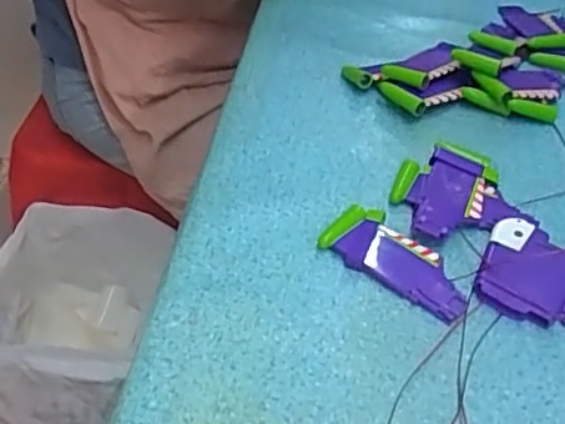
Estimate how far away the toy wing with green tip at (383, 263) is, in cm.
39.9
